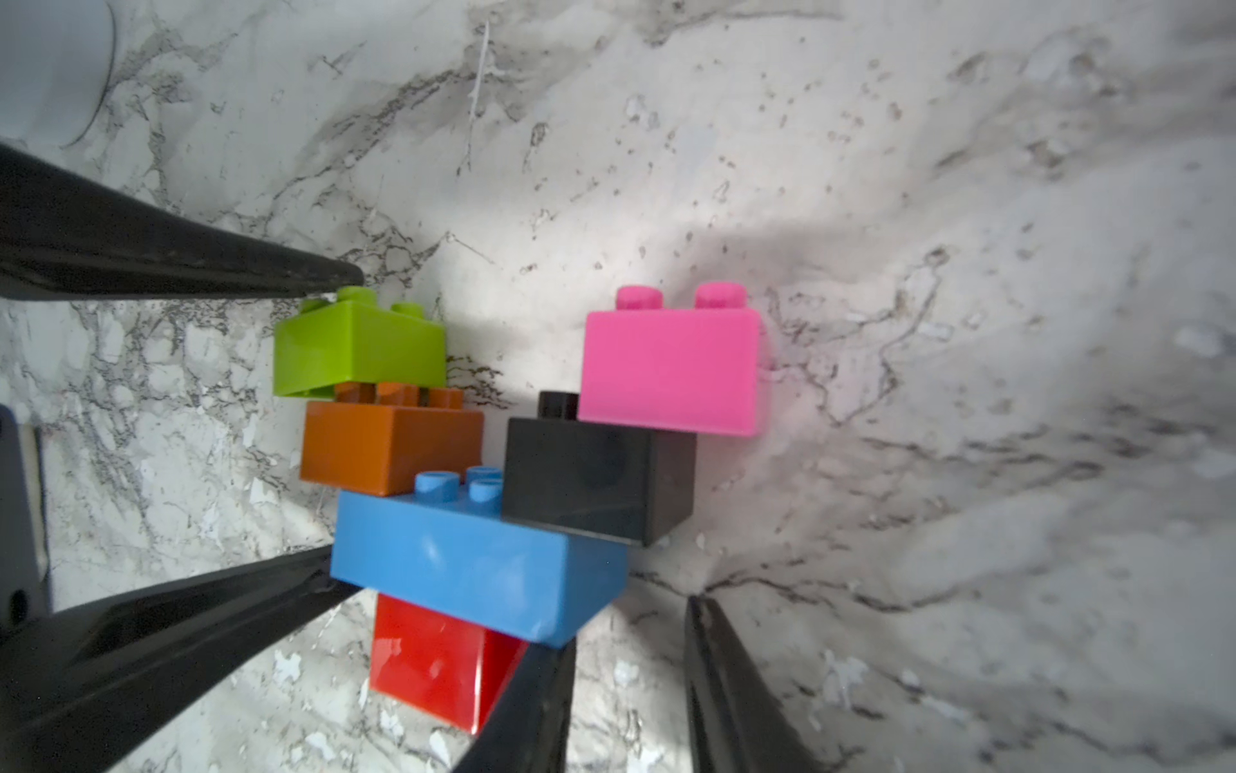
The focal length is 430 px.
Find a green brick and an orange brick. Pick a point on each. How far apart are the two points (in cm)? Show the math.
Green brick: pixel (355, 348), depth ≈ 10.7 cm
Orange brick: pixel (382, 442), depth ≈ 10.0 cm
Difference in the image plane ≈ 2.3 cm
Depth difference = 10.7 - 10.0 = 0.7 cm
Distance = √(difference in the image plane² + depth difference²) = √(2.3² + 0.7²) = 2.4 cm
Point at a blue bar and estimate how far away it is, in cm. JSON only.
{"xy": [468, 569], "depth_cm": 8.5}
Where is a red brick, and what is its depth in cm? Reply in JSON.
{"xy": [435, 662], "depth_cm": 9.5}
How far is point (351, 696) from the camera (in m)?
0.14
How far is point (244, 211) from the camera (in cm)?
18.6
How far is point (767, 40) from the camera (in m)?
0.10
